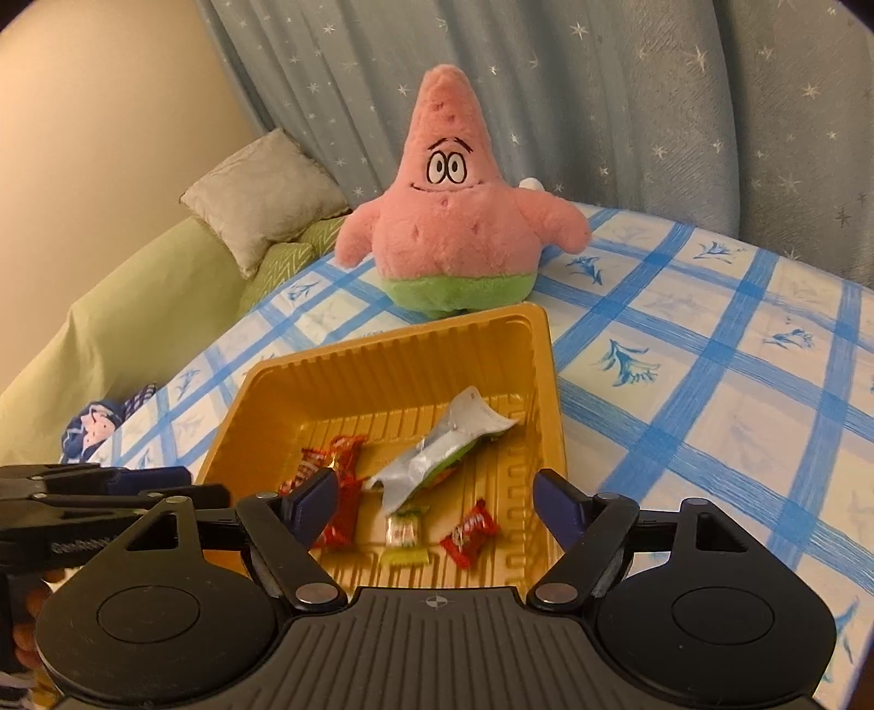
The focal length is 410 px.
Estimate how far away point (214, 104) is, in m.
1.128
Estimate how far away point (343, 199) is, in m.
1.226
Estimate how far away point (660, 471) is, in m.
0.236
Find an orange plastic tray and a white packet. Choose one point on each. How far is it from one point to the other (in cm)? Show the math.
Orange plastic tray: pixel (387, 388), depth: about 34.4 cm
White packet: pixel (468, 420), depth: about 29.4 cm
Gap across the image: about 6.9 cm
Depth gap = 34.4 - 29.4 = 5.0 cm
Total distance = sqrt(gap across the image^2 + depth gap^2) = sqrt(6.9^2 + 5.0^2) = 8.5 cm
